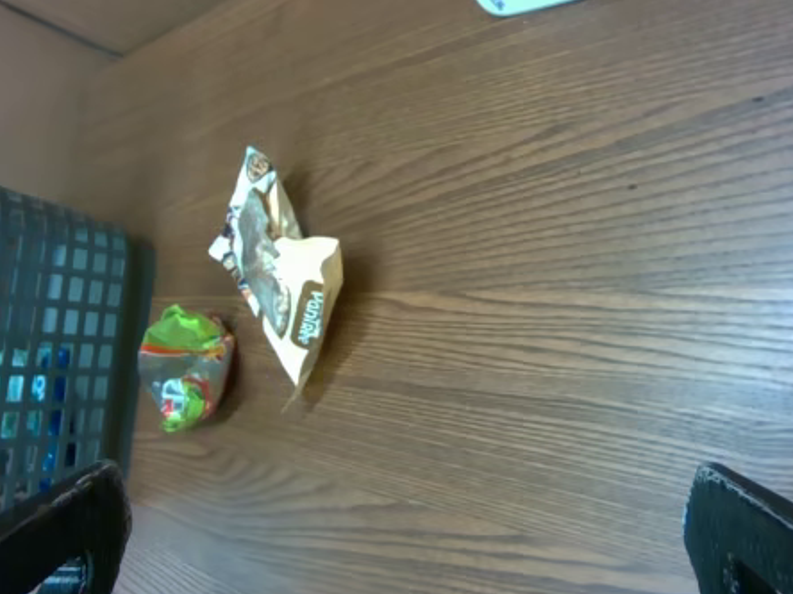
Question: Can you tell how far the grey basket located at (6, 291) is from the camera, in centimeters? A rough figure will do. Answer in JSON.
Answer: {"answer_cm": 59}

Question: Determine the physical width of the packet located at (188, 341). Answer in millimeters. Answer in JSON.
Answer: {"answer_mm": 88}

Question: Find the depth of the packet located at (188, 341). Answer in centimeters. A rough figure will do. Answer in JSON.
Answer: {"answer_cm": 58}

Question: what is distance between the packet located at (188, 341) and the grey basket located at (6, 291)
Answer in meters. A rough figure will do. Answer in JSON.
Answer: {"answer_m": 0.20}

